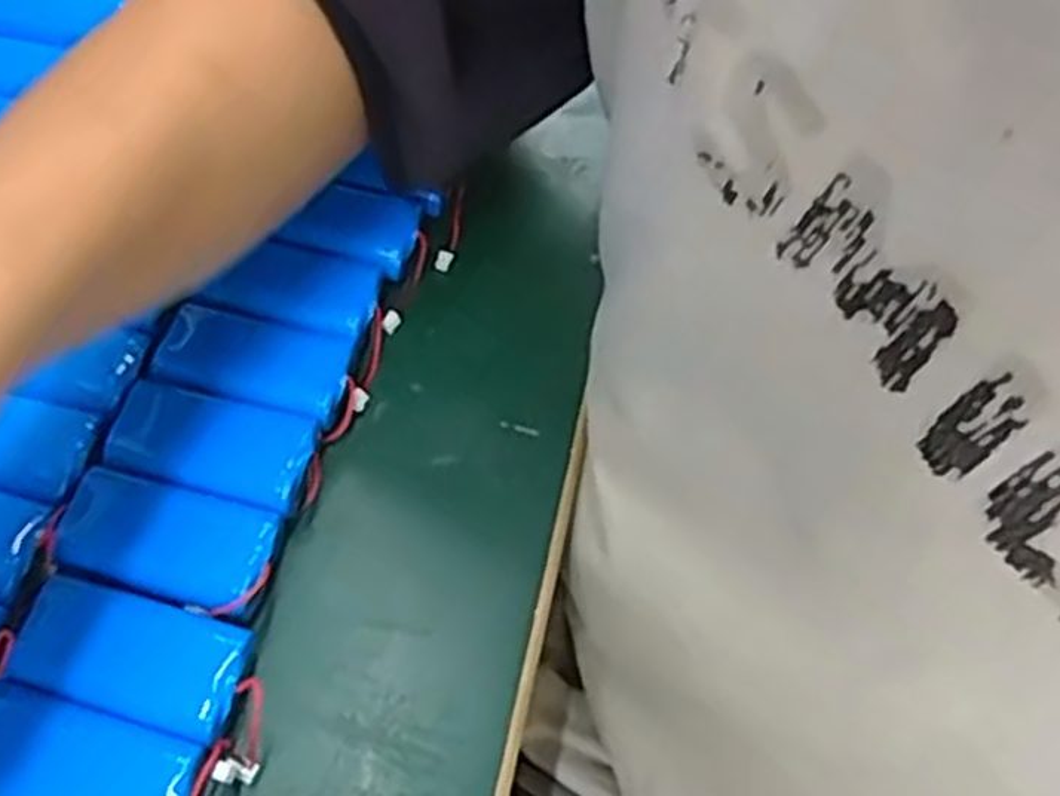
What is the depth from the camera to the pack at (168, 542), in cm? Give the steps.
Edges: (62, 516), (270, 570)
Actual size across the view ≈ 6.9 cm
Apparent size = √((270 − 62)² + (570 − 516)²) = 215 px
Focal length ≈ 1130 px
Depth = focal length × actual size ÷ apparent size = 1130 × 6.9 ÷ 215 = 36.3 cm
